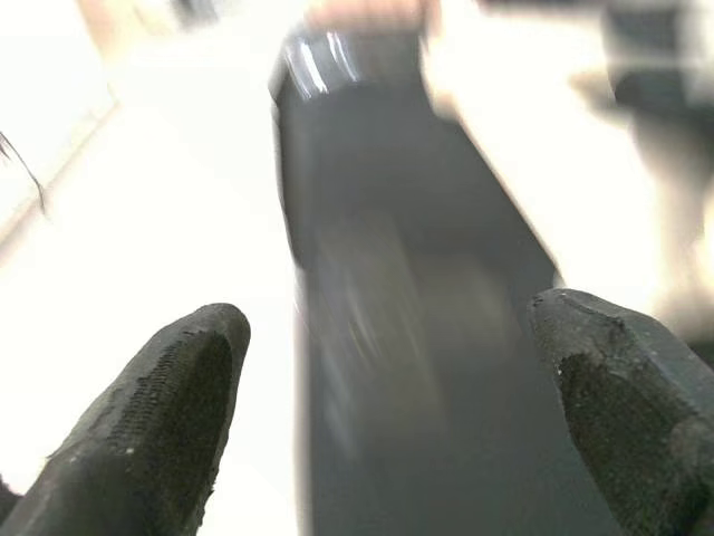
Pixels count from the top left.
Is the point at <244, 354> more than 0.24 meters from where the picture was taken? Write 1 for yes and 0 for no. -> 0
